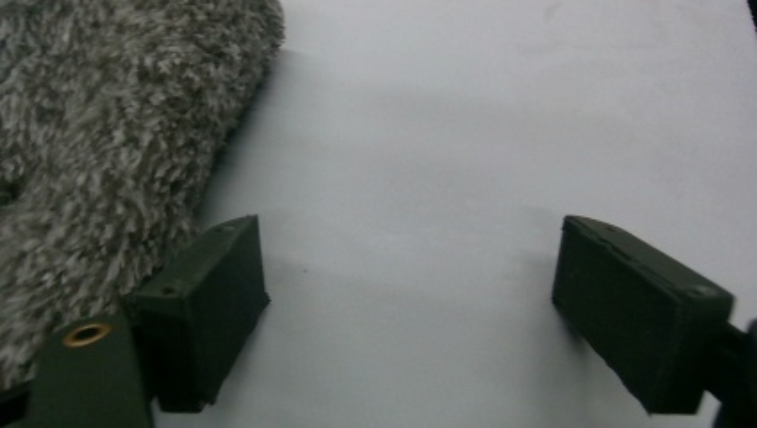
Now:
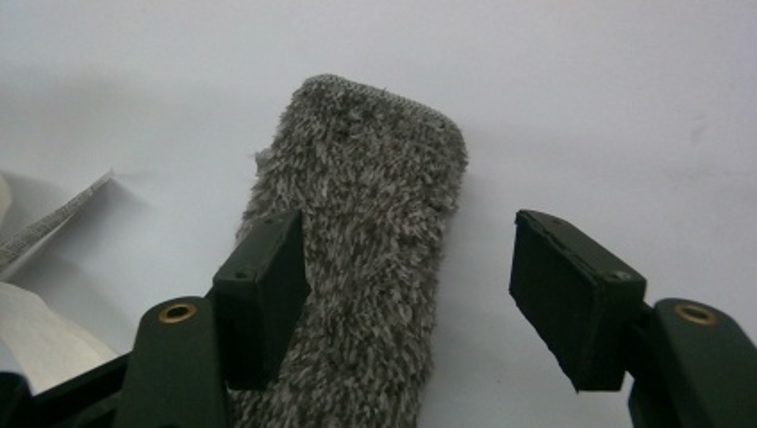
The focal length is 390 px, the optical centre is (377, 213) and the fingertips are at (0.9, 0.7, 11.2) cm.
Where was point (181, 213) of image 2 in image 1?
out of view
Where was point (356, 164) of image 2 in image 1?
[108, 1]
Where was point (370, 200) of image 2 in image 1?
[118, 38]
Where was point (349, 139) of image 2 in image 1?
out of view
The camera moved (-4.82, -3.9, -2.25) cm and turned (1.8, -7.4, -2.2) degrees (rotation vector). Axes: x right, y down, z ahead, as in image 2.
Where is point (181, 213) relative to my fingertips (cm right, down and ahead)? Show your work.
In image 1: out of view, so can't triangulate
Depth by eye ≈ 18.3 cm
Right of the camera = (x - centre x) × depth / focal length = (181 - 377) × 18.3 / 390 = -9.2 cm
Down from the camera = (y - centre y) × depth / focal length = (213 - 213) × 18.3 / 390 = 0.0 cm
From the fingertips = (right, down, depth) - fingertips = (-9.2, 0.0, 18.3) - (0.9, 0.7, 11.2) = (-10.1, -0.7, 7.1) cm
Between the fingers? no
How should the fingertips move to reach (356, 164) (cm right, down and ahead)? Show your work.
In image 1: (108, 1)
Lens distortion: small
Corrected for the turn = (108, 1) rotated by (-1.8, 7.4, 2.2) degrees = (187, 23)
Shift in x = 187 - 356 = -169 px
Pixels from centre = 187 - 377 = -190 px
Depth = (focal length × move right - pixels from centre × move ahead) / shift = (390 × (-4.82) - (-190) × (-2.25)) / (-169) = (-1879.8 - 427.5) / (-169) = -2307.3 / (-169) = 13.7 cm
Right of the camera = (x - centre x) × depth / focal length = (356 - 377) × 13.7 / 390 = -0.7 cm
Down from the camera = (y - centre y) × depth / focal length = (164 - 213) × 13.7 / 390 = -1.7 cm
From the fingertips = (right, down, depth) - fingertips = (-0.7, -1.7, 13.7) - (0.9, 0.7, 11.2) = (-1.6, -2.4, 2.5) cm
Between the fingers? no
